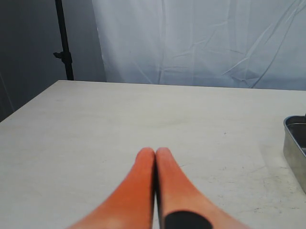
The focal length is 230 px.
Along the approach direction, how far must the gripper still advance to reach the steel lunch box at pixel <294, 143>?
Counting only the direction the gripper points, the steel lunch box at pixel <294, 143> is ahead of the jaw tips by 0.210 m.
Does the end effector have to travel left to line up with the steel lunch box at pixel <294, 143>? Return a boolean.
false
